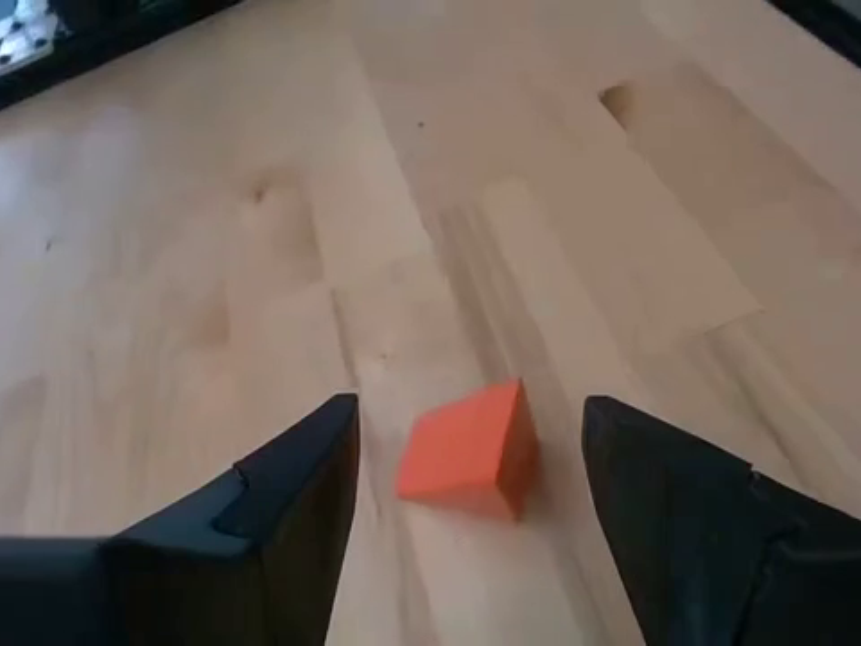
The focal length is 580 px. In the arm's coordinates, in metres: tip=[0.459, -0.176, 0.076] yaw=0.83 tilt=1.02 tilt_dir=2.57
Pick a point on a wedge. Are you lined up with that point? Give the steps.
Wedge: at (467, 447)
Spot straight below the gripper: (525, 551)
Error right in the image ≈ -0.009 m
Error up in the image ≈ 0.019 m
Image right, in the arm's axes = (cos(yaw), sin(yaw)) = (cos(0.83), sin(0.83)) = (0.675, 0.738)
Image up, in the arm's axes = (-sin(yaw), cos(yaw)) = (-0.738, 0.675)
Move = error right * image right + error up * image up = -0.009 * (0.675, 0.738) + 0.019 * (-0.738, 0.675) = (-0.020, 0.006) m
Goal = tip + move = (0.459, -0.176) + (-0.020, 0.006) = (0.439, -0.170) m
Length of the move = sqrt((-0.020)^2 + 0.006^2) = 0.021 m
Lined up (within 0.02 m)? 0.021 >= 0.02, so no
